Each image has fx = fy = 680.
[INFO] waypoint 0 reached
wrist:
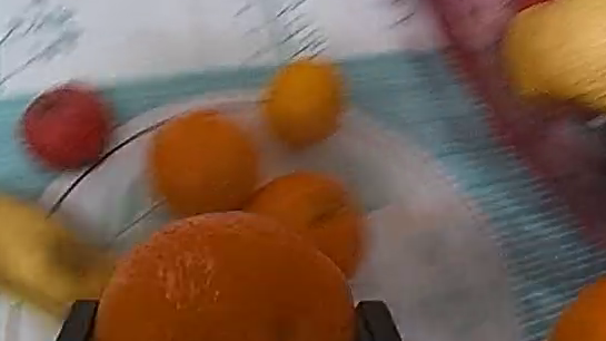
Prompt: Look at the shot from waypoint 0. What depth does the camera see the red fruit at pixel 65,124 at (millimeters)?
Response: 237 mm.

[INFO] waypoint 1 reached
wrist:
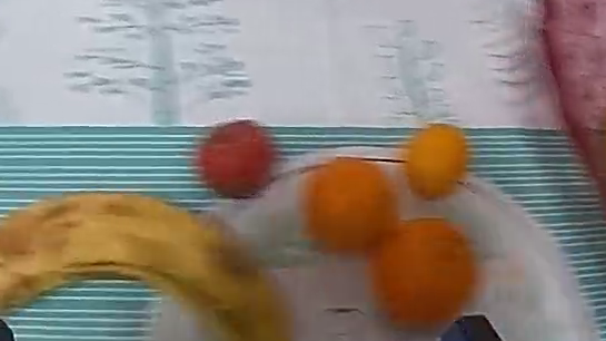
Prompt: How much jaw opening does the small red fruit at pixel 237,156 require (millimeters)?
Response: 34 mm.

